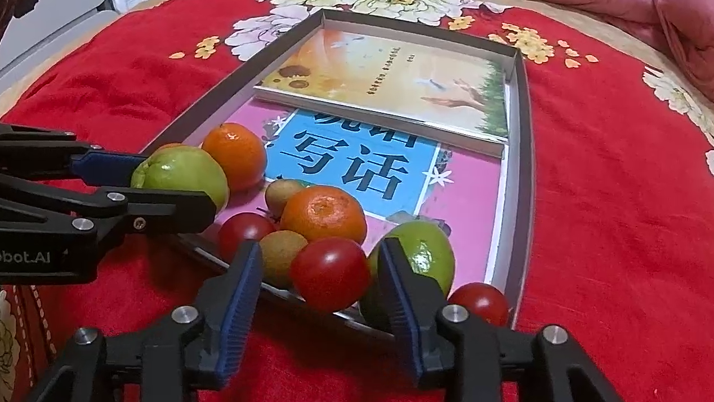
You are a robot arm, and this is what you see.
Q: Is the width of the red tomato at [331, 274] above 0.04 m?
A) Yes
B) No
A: B
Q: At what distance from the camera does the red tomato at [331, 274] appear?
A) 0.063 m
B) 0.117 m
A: B
